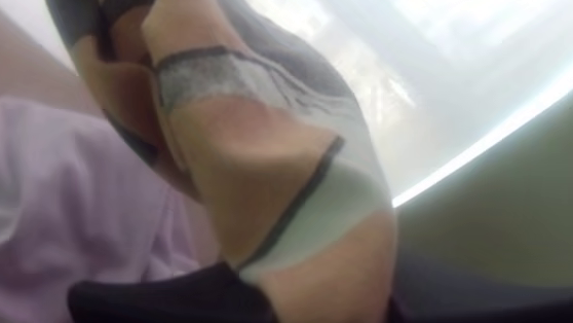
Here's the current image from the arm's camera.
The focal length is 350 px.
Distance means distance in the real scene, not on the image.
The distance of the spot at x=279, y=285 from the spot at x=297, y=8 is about 43 centimeters.
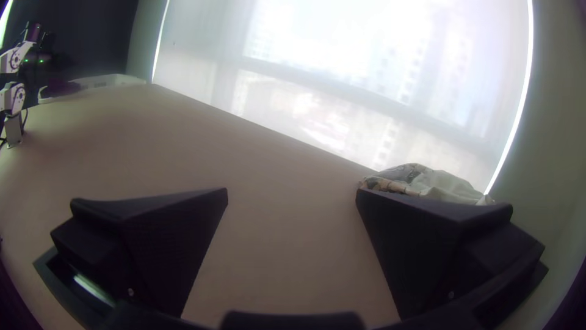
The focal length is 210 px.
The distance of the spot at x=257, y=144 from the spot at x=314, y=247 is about 30 centimeters.
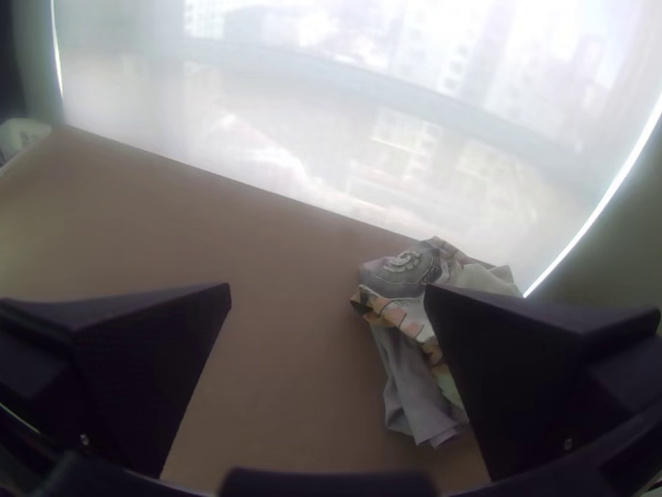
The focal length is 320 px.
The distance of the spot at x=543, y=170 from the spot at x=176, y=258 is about 78 centimeters.
